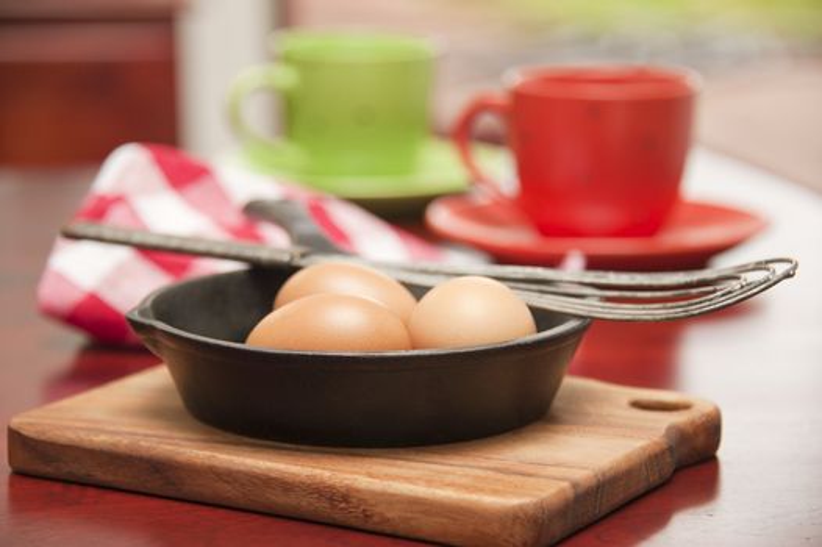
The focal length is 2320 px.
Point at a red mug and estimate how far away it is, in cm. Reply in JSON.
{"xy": [589, 144], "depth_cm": 100.8}
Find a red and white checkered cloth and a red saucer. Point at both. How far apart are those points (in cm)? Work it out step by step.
Red and white checkered cloth: pixel (185, 213), depth ≈ 98.6 cm
Red saucer: pixel (600, 253), depth ≈ 98.7 cm
Offset across the image ≈ 17.7 cm
Depth offset = 98.7 - 98.6 = 0.1 cm
Distance = √(offset across the image² + depth offset²) = √(17.7² + 0.1²) = 17.7 cm
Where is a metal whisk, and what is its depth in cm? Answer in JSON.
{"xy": [519, 277], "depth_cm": 80.0}
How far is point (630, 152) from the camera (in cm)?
100.7
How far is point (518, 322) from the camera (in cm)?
76.0
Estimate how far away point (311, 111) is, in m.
1.165
